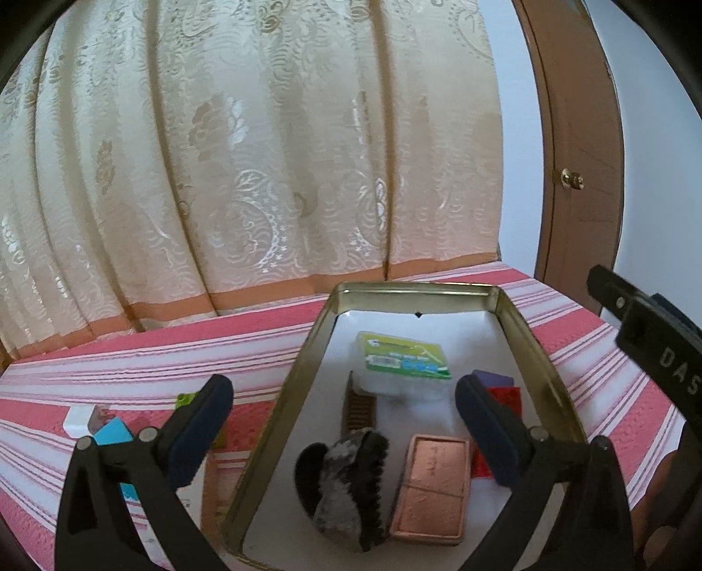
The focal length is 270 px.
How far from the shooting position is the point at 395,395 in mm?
212

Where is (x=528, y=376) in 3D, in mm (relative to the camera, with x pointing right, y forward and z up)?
(164, 189, -67)

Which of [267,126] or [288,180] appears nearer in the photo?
[267,126]

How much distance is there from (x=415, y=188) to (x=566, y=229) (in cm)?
63.7

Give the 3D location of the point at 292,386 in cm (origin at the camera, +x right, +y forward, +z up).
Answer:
(-3.7, 18.6, -6.3)

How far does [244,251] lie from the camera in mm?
344

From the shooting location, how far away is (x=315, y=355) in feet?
0.774

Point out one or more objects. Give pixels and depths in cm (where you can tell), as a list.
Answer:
- loose blue block (112, 433)
- black brush (347, 479): 11.7 cm
- gold tin (539, 354): 17.4 cm
- clear plastic box (404, 365)

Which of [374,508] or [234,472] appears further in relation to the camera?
[234,472]

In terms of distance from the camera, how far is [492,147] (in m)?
0.350

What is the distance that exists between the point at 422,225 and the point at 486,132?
206 millimetres

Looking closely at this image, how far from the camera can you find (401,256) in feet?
1.346

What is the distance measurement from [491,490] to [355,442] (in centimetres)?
10.3

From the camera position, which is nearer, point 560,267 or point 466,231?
point 466,231

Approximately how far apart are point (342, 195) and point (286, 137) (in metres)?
0.111

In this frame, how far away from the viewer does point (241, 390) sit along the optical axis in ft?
0.776

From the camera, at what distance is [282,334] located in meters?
0.319

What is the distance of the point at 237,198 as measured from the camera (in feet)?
1.006
